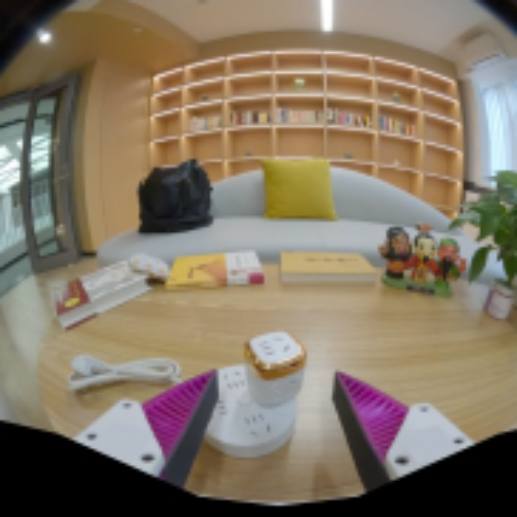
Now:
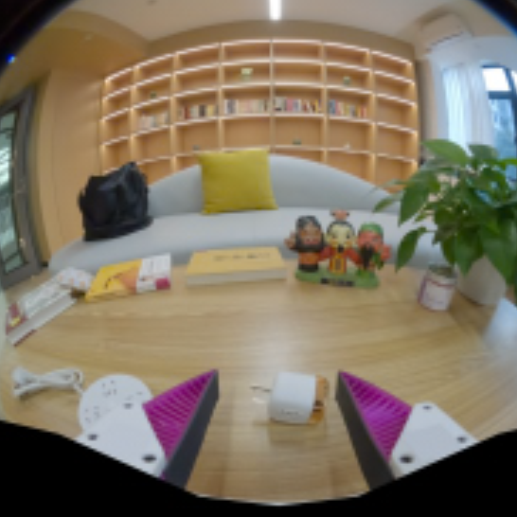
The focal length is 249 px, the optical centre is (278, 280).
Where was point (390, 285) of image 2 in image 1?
[462, 294]
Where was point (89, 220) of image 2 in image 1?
[148, 211]
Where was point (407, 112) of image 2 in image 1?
[452, 131]
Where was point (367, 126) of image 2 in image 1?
[415, 144]
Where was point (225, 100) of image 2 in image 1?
[279, 109]
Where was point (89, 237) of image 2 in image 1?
[145, 229]
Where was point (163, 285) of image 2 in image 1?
[257, 280]
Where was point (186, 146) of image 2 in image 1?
[237, 151]
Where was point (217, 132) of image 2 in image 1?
[270, 139]
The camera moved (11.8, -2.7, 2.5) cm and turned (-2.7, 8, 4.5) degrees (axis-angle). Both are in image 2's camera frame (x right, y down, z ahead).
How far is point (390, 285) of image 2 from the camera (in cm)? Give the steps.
Match in image 1: (462, 294)
Lens distortion: too large to triangulate
Depth ≈ 48.1 cm
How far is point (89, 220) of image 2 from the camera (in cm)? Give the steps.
Match in image 1: (148, 211)
Lens distortion: too large to triangulate
Depth ≈ 87.4 cm
